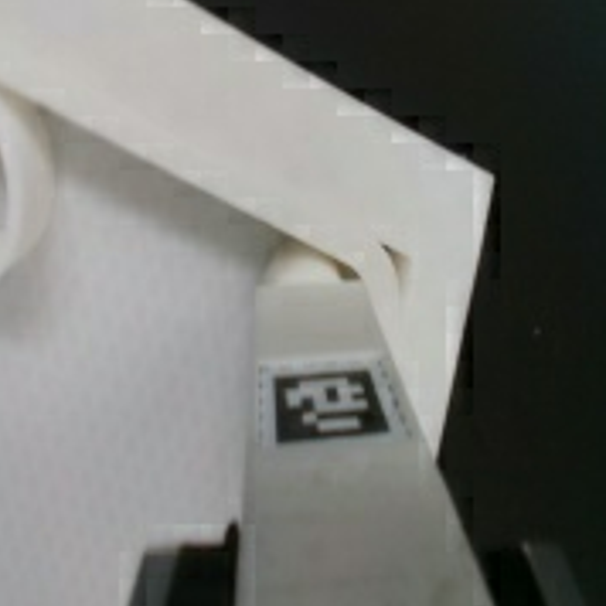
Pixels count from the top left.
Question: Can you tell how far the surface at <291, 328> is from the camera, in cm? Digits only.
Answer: 11.5

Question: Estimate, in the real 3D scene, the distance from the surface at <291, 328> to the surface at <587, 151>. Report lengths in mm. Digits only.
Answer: 132

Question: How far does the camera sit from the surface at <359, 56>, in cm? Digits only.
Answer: 18.1

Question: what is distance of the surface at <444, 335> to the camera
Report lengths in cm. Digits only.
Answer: 16.6

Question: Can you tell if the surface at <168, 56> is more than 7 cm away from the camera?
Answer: Yep

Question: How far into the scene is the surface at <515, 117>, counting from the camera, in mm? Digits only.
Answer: 187

